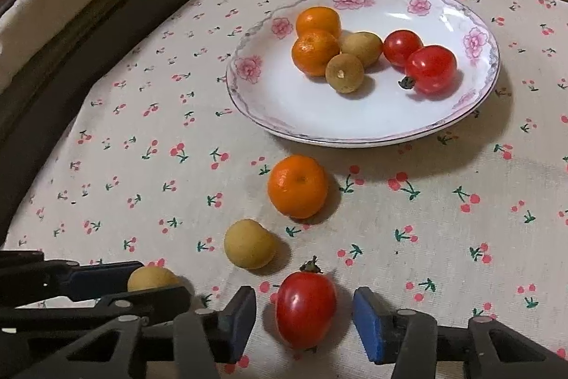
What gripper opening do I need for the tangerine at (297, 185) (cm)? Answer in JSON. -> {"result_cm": 3.2}
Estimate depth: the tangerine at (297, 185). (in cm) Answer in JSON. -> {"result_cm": 18.3}
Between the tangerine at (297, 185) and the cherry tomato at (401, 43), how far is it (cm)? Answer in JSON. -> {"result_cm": 12.4}
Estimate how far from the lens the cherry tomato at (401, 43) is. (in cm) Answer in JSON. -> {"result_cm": 20.9}
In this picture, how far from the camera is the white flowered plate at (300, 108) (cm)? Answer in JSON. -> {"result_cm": 22.8}
